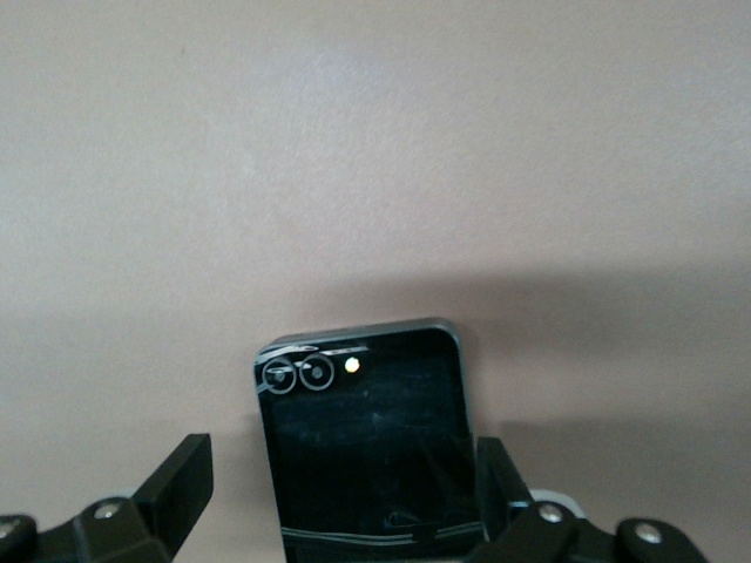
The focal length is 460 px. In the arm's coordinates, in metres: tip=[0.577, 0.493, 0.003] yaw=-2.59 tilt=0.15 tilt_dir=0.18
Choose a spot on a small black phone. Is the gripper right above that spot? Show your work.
Small black phone: pixel (364, 404)
Going straight down, the gripper lands at: (348, 448)
Gap right in the image ≈ 0.008 m
Gap up in the image ≈ 0.021 m
Image right, in the arm's axes = (cos(yaw), sin(yaw)) = (cos(-2.59), sin(-2.59)) = (-0.852, -0.524)
Image up, in the arm's axes = (-sin(yaw), cos(yaw)) = (0.524, -0.852)
Move = gap right × image right + gap up × image up = 0.008 × (-0.852, -0.524) + 0.021 × (0.524, -0.852) = (0.004, -0.022) m
Goal = tip + move = (0.577, 0.493) + (0.004, -0.022) = (0.581, 0.471) m
Length of the move = √(0.004² + (-0.022)²) = 0.022 m
Lined up (within 0.02 m)? 0.022 ≥ 0.02, so no
